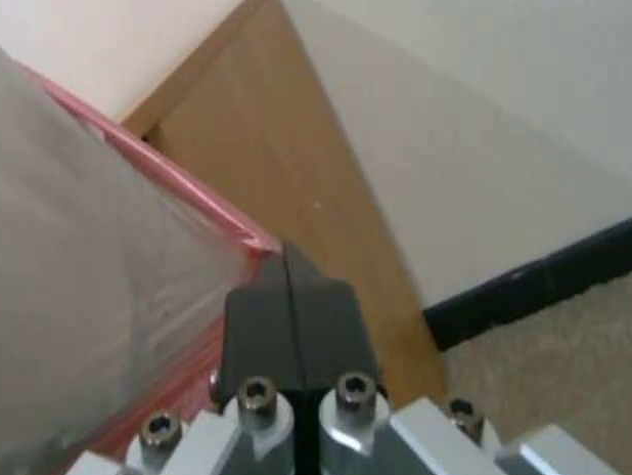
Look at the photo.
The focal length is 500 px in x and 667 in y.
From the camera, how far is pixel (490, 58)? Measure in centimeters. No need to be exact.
57 cm or so.

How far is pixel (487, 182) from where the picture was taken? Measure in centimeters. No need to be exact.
62 cm or so.

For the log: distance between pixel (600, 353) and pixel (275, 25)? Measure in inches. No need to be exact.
Looks like 17 in.

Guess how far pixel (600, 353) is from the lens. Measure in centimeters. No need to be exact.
58 cm, roughly.

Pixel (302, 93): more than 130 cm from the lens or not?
no

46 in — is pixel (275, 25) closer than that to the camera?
yes

